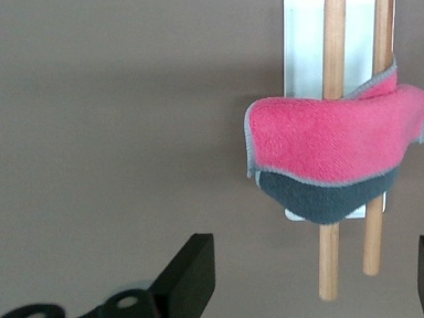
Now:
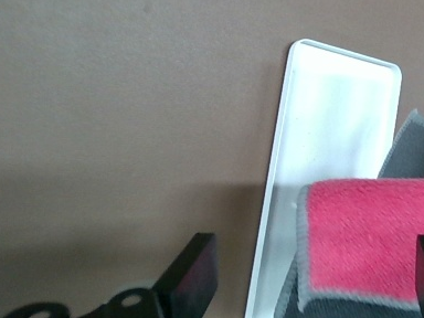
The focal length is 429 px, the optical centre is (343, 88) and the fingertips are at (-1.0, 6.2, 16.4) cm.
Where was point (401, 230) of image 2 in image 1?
[296, 132]
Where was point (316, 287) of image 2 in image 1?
[259, 165]
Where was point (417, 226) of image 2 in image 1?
[303, 131]
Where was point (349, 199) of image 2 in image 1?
[266, 112]
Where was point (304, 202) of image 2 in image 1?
[247, 114]
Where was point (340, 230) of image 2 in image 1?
[265, 131]
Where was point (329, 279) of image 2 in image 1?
[264, 160]
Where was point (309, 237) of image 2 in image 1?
[251, 135]
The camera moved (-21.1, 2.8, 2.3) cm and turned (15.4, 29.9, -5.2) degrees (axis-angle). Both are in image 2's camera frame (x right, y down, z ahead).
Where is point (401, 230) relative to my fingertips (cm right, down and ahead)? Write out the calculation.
Match in image 1: (296, 132)
Lens distortion: small
Without the rotation = (296, 132) rotated by (-15.4, -29.9, 5.2) degrees = (1, 266)
Disparity in x = 1 − 401 = -400 px
Pixels from centre = 1 − 343 = -342 px
Depth = (focal length × move right − pixels from centre × move ahead) ÷ disparity = (429 × (-21.1) − (-342) × 2.3) ÷ (-400) = (-9051.9 − (-786.6)) ÷ (-400) = -8265.3 ÷ (-400) = 20.7 cm
Right of the camera = (x − centre x) × depth ÷ focal length = (401 − 343) × 20.7 ÷ 429 = 2.8 cm
Down from the camera = (y − centre y) × depth ÷ focal length = (230 − 88) × 20.7 ÷ 429 = 6.9 cm
Offset = (right, down, depth) − fingertips = (2.8, 6.9, 20.7) − (-1.0, 6.2, 16.4) = (3.8, 0.7, 4.3) cm
Would closing now pinch that exact spot? no
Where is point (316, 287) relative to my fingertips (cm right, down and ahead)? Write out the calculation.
Match in image 1: (259, 165)
Lens distortion: small
Without the rotation = (259, 165) rotated by (-15.4, -29.9, 5.2) degrees = (-78, 320)
Disparity in x = -78 − 316 = -394 px
Pixels from centre = -78 − 343 = -421 px
Depth = (focal length × move right − pixels from centre × move ahead) ÷ disparity = (429 × (-21.1) − (-421) × 2.3) ÷ (-394) = (-9051.9 − (-968.3)) ÷ (-394) = -8083.6 ÷ (-394) = 20.5 cm
Right of the camera = (x − centre x) × depth ÷ focal length = (316 − 343) × 20.5 ÷ 429 = -1.3 cm
Down from the camera = (y − centre y) × depth ÷ focal length = (287 − 88) × 20.5 ÷ 429 = 9.5 cm
Offset = (right, down, depth) − fingertips = (-1.3, 9.5, 20.5) − (-1.0, 6.2, 16.4) = (-0.3, 3.3, 4.1) cm
Would closing now pinch that exact spot? no
